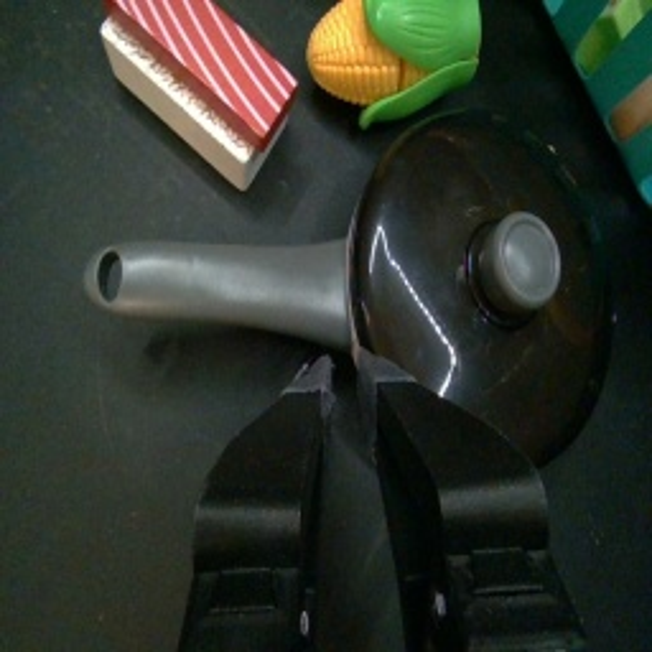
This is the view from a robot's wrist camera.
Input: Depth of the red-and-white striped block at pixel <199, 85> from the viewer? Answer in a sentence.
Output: From the lens, the red-and-white striped block at pixel <199, 85> is about 15 cm away.
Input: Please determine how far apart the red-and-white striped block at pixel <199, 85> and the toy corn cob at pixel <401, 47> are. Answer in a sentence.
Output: Measured in 3D, the distance from the red-and-white striped block at pixel <199, 85> to the toy corn cob at pixel <401, 47> is 8 cm.
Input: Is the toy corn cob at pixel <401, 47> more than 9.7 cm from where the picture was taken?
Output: Yes.
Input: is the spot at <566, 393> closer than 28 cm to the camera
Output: Yes.
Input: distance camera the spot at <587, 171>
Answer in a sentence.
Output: The camera's distance to the spot at <587, 171> comes out to 21 cm.
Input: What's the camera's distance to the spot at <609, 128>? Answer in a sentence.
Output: From where the picture was taken, the spot at <609, 128> is about 21 cm away.
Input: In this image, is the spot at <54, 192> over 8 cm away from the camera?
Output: Yes.
